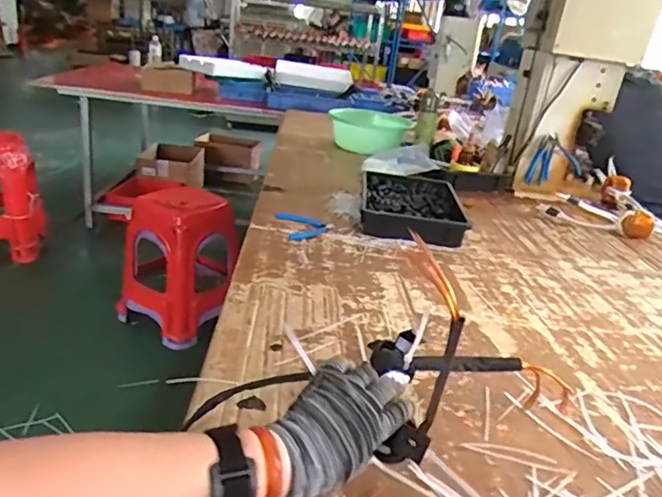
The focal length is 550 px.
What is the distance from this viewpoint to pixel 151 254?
2.17 m

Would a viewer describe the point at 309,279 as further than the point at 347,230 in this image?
No

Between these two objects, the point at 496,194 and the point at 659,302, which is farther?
the point at 496,194

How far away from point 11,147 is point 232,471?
2.31 metres

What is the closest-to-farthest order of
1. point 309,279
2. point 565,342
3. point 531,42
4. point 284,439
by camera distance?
1. point 284,439
2. point 565,342
3. point 309,279
4. point 531,42

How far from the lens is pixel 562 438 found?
2.158ft

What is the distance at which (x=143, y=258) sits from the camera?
2142 millimetres

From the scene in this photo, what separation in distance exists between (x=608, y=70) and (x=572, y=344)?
105.1cm

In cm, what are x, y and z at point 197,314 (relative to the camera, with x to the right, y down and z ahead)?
(-45.1, 22.5, 185.1)

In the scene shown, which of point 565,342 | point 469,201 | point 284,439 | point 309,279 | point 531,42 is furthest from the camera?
point 531,42

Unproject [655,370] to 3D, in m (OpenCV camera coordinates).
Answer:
(0.491, 0.184, 0.827)

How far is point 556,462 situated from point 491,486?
97 millimetres

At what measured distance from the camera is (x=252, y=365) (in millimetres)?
718

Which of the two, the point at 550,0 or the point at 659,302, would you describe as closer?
the point at 659,302

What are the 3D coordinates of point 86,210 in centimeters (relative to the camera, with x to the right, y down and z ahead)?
(-113.8, -17.5, 254.4)

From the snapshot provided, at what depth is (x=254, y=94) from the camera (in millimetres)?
2489

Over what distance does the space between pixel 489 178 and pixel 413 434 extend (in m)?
1.30

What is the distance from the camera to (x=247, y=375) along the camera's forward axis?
70.5 centimetres

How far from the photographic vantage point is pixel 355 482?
54.9cm

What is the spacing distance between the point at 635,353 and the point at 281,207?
0.82 m

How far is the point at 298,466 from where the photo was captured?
428 mm

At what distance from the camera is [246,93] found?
248.9cm

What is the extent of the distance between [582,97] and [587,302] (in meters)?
0.85
